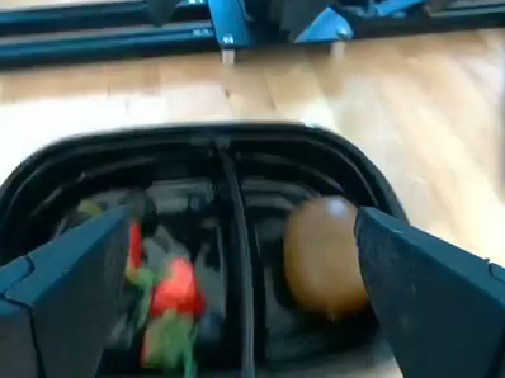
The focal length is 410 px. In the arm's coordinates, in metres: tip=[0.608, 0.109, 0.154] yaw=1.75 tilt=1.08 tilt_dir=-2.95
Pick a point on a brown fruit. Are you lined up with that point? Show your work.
Brown fruit: pixel (322, 272)
Spot straight below the gripper: (237, 353)
Error right in the image: about 0.048 m
Error up in the image: about 0.038 m
Image right, in the arm's axes = (cos(yaw), sin(yaw)) = (cos(1.75), sin(1.75)) = (-0.178, 0.984)
Image up, in the arm's axes = (-sin(yaw), cos(yaw)) = (-0.984, -0.178)
Move = error right * image right + error up * image up = 0.048 * (-0.178, 0.984) + 0.038 * (-0.984, -0.178) = (-0.046, 0.040) m
Goal = tip + move = (0.608, 0.109) + (-0.046, 0.040) = (0.562, 0.149) m
Length of the move = sqrt((-0.046)^2 + 0.040^2) = 0.061 m
Lined up (within 0.02 m)? 0.061 >= 0.02, so no
